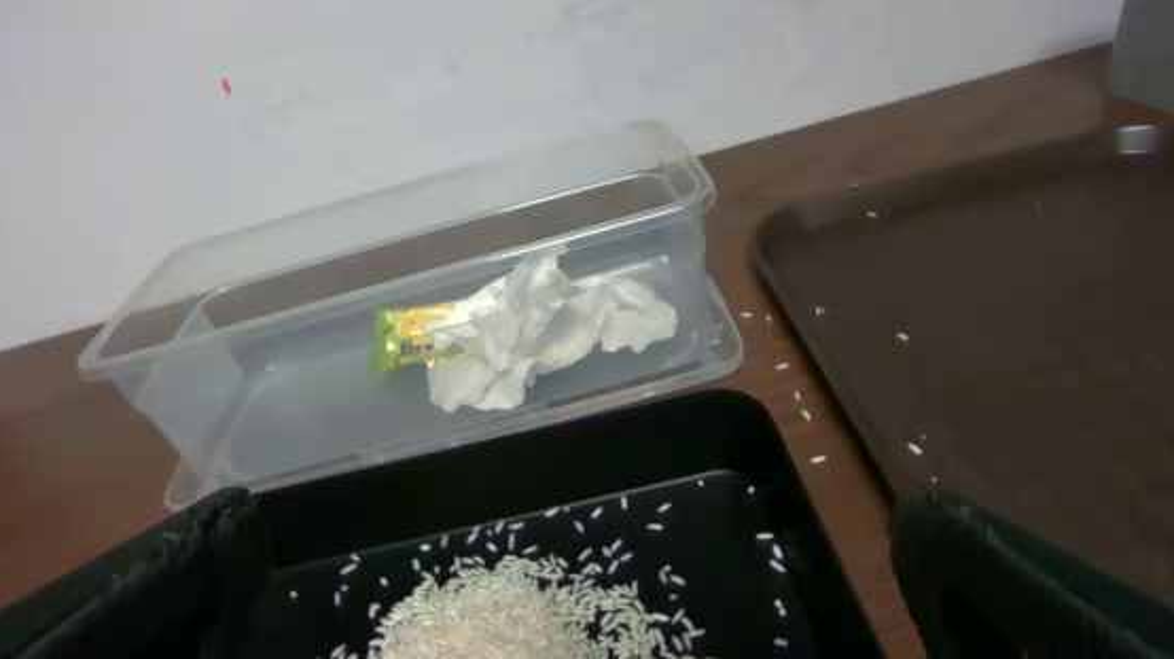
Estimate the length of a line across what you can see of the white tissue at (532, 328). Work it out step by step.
Real size: about 12.1 cm
Edges: (429, 374), (636, 282)
Size in the image = sqrt((636 - 429)^2 + (374 - 282)^2) = 227 px
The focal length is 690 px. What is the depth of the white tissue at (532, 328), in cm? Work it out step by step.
Depth = focal length * real size / size in the image = 690 * 12.1 / 227 = 36.8 cm
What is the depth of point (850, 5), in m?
0.581
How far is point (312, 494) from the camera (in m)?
0.307
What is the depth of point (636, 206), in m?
0.435
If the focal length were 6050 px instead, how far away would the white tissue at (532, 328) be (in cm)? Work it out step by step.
Depth = focal length * real size / size in the image = 6050 * 12.1 / 227 = 322.5 cm
